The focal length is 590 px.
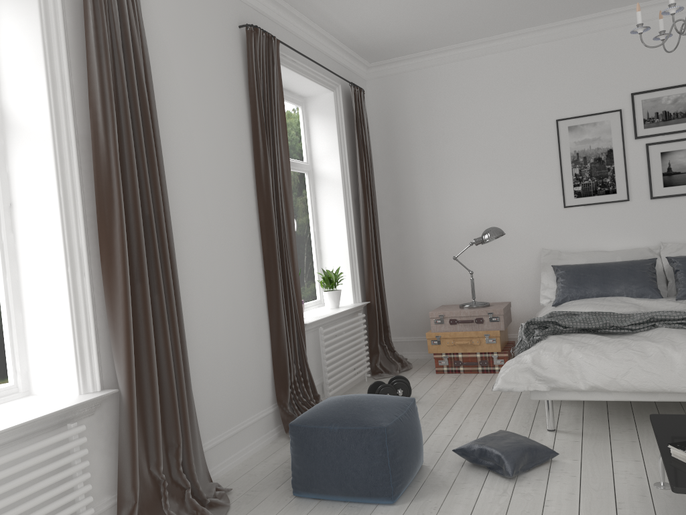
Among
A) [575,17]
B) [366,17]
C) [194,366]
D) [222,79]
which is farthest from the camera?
[575,17]

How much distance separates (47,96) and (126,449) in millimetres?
1527

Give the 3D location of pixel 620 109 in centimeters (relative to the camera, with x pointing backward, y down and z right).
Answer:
(-523, -130, 245)

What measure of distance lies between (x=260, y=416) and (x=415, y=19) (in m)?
3.40

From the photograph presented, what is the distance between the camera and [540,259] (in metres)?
5.57

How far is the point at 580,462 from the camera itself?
3.00m

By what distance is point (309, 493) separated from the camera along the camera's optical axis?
9.30 feet

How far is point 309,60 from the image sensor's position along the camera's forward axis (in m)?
4.89

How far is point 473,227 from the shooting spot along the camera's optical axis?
228 inches

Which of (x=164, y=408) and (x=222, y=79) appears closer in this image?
(x=164, y=408)

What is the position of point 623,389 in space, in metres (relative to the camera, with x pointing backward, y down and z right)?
(-3.20, 0.71, 1.51)

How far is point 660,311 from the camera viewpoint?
369 centimetres

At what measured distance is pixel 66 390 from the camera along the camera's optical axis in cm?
254

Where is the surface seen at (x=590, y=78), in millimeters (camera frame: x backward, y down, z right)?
(-5325, -1606, 2219)

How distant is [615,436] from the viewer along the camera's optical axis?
3311 millimetres

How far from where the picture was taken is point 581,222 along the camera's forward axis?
17.8ft

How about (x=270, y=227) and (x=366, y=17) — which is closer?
(x=270, y=227)

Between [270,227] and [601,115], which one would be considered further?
[601,115]

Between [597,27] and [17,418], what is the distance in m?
5.32

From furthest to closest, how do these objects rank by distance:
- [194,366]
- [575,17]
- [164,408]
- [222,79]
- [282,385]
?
[575,17], [282,385], [222,79], [194,366], [164,408]

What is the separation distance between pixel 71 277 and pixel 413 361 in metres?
4.02

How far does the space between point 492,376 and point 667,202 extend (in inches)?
84.7

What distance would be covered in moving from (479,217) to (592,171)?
1080mm
